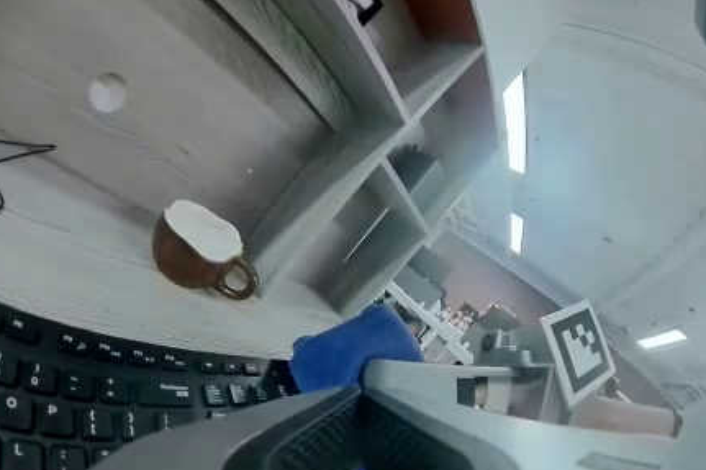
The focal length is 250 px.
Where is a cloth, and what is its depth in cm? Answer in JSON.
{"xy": [354, 343], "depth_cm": 18.1}
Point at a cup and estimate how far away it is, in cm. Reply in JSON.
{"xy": [199, 249], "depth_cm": 22.1}
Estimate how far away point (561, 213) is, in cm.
271.7
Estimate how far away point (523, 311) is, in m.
4.558
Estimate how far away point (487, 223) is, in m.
4.631
